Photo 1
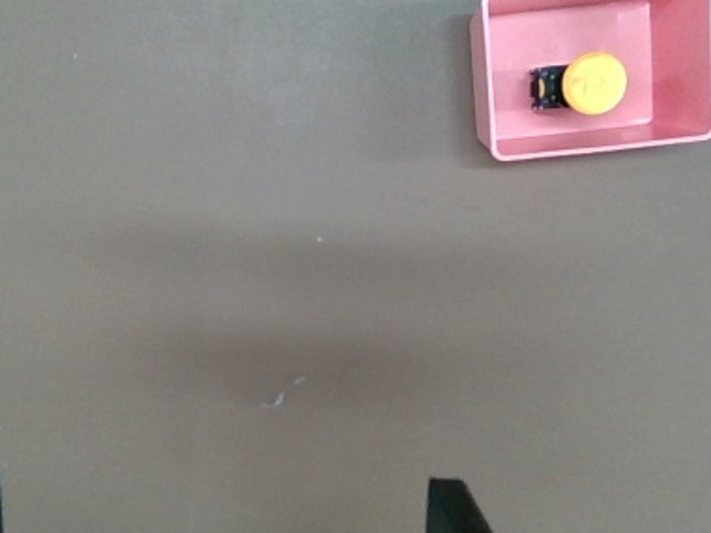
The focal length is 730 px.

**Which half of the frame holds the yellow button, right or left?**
Right

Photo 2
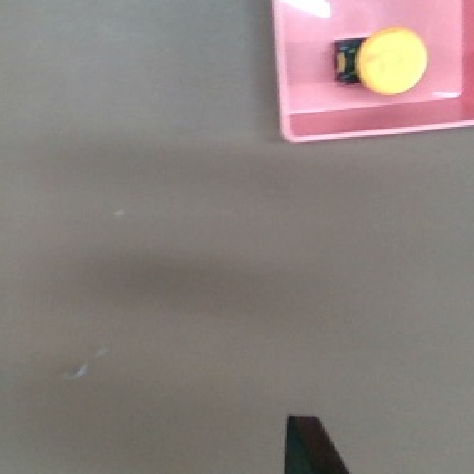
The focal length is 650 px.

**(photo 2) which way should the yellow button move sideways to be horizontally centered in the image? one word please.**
Left

